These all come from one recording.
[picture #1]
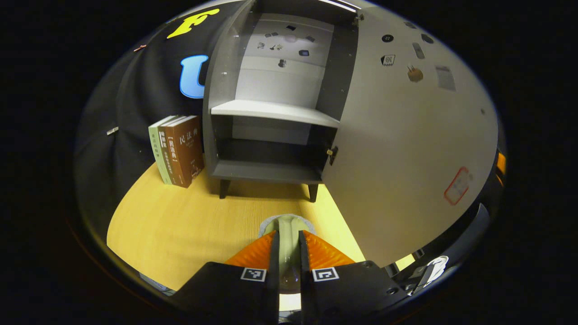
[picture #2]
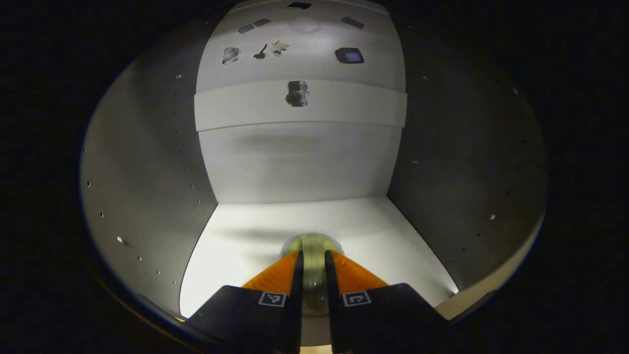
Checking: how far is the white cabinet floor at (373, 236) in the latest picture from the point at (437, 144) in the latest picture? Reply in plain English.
It comes to 7.4 in.
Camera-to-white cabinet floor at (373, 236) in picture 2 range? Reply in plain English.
It's 8.7 in away.
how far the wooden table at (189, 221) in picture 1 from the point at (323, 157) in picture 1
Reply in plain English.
Looks like 19.1 in.
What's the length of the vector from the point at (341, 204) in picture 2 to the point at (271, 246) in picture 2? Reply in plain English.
Best guess: 6.4 in.
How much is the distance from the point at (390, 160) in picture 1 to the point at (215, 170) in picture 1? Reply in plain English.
Looks like 16.9 in.
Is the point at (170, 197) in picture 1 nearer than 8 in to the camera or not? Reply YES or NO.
NO
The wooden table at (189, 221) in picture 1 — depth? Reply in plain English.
It's about 13.2 in away.
